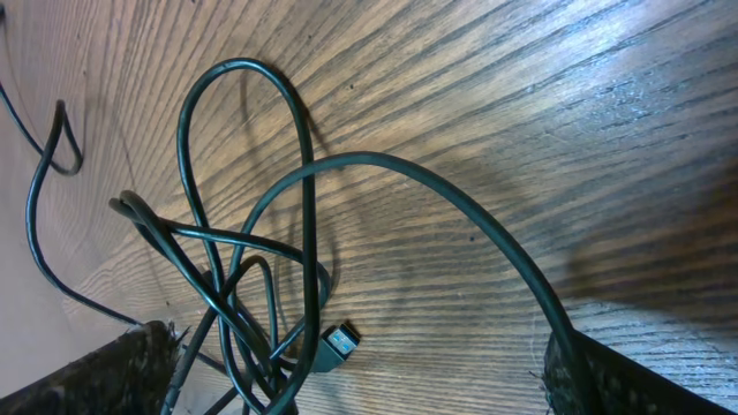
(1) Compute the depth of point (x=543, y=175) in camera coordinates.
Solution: 10.1 centimeters.
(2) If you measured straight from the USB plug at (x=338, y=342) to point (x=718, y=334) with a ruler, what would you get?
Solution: 13.9 centimeters.
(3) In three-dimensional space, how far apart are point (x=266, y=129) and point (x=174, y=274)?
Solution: 19.4 centimeters.
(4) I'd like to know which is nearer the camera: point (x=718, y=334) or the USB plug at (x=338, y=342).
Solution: Point (x=718, y=334).
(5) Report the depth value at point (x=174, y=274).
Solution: 30.0 centimeters.
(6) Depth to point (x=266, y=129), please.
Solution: 16.7 centimeters.
